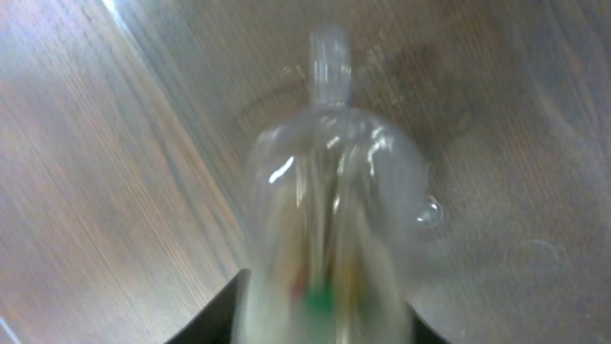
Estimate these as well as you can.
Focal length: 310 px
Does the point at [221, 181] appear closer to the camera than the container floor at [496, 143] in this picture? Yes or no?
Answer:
no
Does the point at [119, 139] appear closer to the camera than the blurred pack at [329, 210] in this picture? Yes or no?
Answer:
no
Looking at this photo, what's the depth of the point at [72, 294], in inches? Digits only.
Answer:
7.5
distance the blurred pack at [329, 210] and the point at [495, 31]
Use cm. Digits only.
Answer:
8.9
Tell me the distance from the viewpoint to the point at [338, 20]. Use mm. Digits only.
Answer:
117
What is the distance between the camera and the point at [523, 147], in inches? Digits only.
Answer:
4.5
